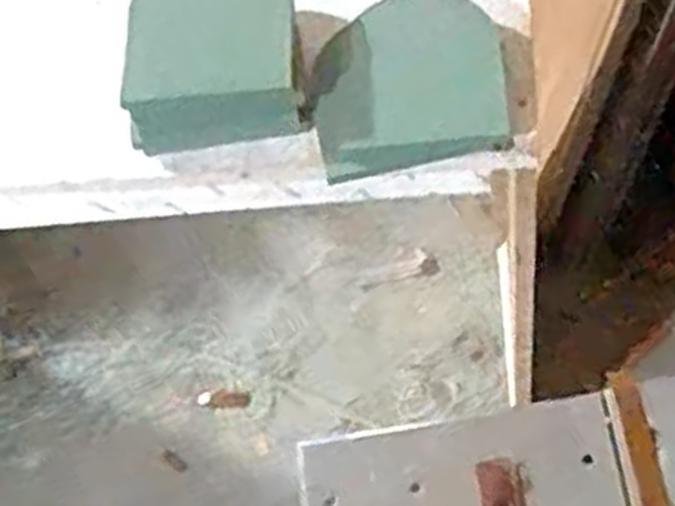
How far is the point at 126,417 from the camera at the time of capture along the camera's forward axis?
5.691 ft

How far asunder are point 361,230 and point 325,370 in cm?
25.2

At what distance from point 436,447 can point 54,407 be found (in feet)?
3.781

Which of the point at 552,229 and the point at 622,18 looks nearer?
the point at 622,18

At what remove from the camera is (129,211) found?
1.383 meters

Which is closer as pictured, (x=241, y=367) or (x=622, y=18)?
(x=622, y=18)

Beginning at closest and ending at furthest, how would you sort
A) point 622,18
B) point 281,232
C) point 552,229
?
point 622,18 → point 552,229 → point 281,232

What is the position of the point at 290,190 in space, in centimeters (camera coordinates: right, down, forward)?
(-5.7, -7.6, 132.4)

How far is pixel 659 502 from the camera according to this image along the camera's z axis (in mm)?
677

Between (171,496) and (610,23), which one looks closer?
(610,23)

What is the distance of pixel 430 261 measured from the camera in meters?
1.766

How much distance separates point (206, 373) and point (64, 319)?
265mm

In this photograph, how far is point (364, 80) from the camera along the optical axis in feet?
3.105

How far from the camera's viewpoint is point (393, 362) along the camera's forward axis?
5.666 feet

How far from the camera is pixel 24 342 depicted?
70.73 inches

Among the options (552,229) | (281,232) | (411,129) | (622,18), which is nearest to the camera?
(411,129)

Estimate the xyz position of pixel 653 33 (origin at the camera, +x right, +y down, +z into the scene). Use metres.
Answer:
(0.407, -0.284, 1.351)

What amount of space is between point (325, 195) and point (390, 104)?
1.353ft

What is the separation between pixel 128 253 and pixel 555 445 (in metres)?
1.258

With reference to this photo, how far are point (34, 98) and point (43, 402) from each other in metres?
0.611

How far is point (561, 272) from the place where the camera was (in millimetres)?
1679

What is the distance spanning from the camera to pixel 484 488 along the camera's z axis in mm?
709

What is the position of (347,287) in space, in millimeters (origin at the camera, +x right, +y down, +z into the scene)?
(18, 58, 1781)
